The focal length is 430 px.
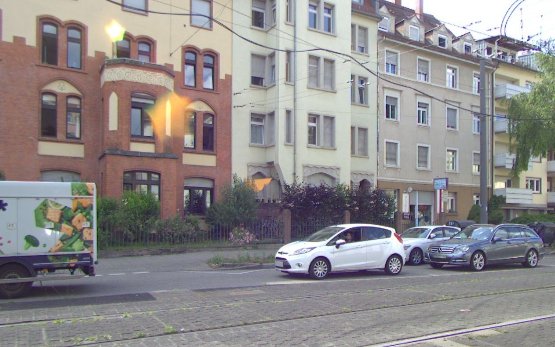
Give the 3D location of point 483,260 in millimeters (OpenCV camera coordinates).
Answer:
(7386, 2993, 15550)

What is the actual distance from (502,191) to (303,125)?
68.1ft

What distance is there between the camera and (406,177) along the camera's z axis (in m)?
32.5

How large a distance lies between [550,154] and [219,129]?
33.2m

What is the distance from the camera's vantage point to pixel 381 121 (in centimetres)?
3166

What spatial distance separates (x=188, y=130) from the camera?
96.9 feet

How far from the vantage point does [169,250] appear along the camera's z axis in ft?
56.1

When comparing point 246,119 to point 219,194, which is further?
point 246,119

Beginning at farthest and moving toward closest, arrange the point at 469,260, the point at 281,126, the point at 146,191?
the point at 281,126 → the point at 146,191 → the point at 469,260

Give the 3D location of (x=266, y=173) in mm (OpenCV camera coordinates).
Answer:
(-675, -6, 26463)

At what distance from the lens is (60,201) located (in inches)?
344

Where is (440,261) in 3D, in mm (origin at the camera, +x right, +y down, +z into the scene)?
(5666, 2937, 15017)

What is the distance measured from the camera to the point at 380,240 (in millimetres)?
12338

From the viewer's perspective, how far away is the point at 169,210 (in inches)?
841

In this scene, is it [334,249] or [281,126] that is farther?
[281,126]

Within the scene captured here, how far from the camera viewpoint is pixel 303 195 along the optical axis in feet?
69.6

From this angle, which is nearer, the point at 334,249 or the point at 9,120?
the point at 334,249

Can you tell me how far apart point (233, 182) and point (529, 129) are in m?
17.4

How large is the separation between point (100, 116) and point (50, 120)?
6663mm

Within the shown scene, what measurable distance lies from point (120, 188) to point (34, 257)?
476 inches

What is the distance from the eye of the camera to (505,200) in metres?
37.9

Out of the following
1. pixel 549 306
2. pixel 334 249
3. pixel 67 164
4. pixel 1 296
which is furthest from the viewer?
pixel 67 164

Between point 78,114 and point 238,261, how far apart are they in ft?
40.6
